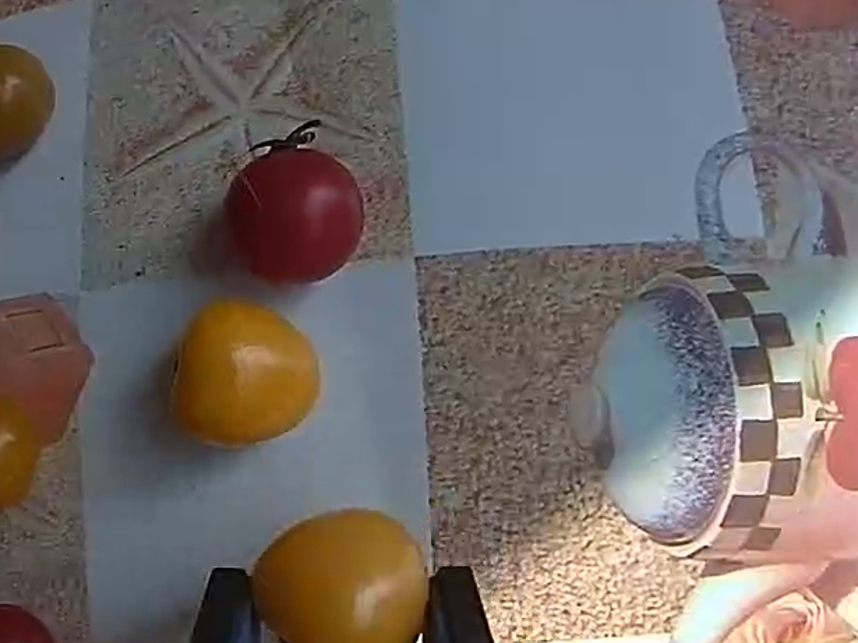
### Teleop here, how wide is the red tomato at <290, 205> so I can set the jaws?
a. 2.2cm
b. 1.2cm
a

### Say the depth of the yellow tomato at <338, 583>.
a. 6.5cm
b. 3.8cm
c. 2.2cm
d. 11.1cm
d

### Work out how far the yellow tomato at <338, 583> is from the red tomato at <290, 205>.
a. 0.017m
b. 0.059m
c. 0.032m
b

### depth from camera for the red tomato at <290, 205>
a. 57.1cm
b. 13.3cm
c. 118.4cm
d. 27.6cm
b

